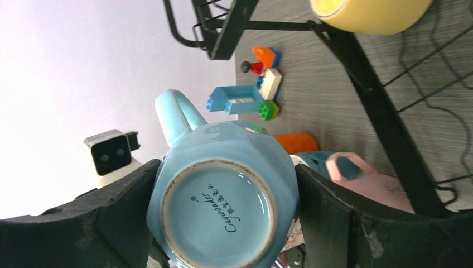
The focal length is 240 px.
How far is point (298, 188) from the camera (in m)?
0.120
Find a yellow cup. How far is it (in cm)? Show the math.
Location: (371, 17)
Opposite edges: (318, 17), (420, 17)
Apparent size = 420 - 318 = 102 px
True size: about 11.0 cm
Distance = focal length * true size / apparent size = 240 * 11.0 / 102 = 25.9 cm
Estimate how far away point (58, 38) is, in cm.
59.1
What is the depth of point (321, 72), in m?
0.424
